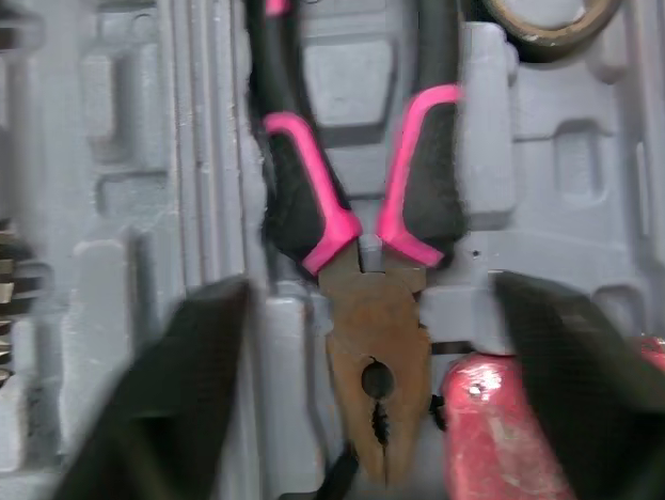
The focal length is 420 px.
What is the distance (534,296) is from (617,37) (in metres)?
0.082

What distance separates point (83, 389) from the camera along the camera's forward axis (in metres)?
0.111

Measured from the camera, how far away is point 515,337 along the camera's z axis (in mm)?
100

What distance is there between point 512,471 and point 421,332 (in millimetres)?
38

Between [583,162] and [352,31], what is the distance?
0.074m

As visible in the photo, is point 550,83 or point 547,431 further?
point 550,83

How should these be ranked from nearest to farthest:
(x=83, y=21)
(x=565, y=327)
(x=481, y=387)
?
(x=565, y=327) < (x=481, y=387) < (x=83, y=21)

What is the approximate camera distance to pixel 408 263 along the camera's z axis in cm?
10.6

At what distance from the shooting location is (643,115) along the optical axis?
4.37 inches

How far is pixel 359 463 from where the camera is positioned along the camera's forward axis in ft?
0.363

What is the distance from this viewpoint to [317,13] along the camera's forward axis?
11.9 cm

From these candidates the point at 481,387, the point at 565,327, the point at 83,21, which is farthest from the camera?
the point at 83,21

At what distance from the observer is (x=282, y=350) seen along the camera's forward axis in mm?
110

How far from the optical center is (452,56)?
0.105 meters

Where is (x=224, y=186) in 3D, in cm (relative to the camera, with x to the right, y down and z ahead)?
(-2.8, -1.7, 11.1)

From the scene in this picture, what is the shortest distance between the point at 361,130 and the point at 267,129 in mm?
26

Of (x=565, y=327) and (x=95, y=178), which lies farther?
(x=95, y=178)

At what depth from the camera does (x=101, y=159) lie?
0.120 meters

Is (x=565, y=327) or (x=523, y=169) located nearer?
(x=565, y=327)

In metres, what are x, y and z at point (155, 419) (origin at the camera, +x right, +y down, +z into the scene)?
(-0.026, 0.025, 0.062)

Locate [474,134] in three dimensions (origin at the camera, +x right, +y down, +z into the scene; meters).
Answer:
(0.039, -0.032, 0.114)

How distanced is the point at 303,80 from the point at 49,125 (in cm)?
7.6
